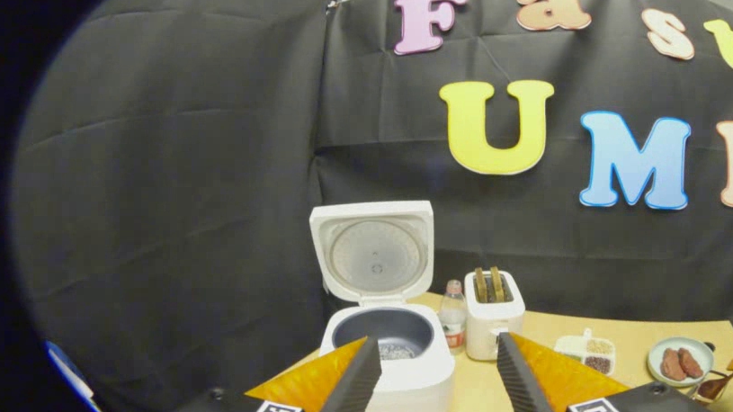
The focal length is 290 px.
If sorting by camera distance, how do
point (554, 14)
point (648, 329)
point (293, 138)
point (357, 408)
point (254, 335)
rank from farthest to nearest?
point (293, 138) → point (254, 335) → point (554, 14) → point (648, 329) → point (357, 408)

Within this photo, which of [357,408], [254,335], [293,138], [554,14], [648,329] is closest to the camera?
[357,408]

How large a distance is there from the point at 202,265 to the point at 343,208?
21.85 inches

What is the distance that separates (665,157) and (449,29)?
86.5cm

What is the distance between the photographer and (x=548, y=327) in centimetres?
61.3

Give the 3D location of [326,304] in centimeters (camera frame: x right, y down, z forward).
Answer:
(-19.1, 47.0, 116.5)

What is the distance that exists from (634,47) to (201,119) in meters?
1.330

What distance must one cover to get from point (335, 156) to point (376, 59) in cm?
46.3

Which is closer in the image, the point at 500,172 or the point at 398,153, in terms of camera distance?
the point at 500,172

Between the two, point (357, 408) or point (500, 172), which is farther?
point (500, 172)

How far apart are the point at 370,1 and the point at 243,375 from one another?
1765 mm

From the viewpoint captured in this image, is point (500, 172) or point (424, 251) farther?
point (500, 172)

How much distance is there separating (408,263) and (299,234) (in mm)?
591

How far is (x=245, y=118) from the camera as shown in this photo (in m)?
0.894

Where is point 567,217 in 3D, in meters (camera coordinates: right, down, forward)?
(0.587, 0.035, 0.695)

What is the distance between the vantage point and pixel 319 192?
3.844ft

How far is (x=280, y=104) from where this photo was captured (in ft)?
3.266

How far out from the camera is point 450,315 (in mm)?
590

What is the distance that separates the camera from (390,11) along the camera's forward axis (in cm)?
93.4

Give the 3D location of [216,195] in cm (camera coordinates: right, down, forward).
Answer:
(-48.4, -4.0, 82.8)

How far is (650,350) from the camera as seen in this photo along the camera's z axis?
13.66 inches

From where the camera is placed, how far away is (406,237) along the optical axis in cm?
58.5

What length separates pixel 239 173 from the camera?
89.3 centimetres
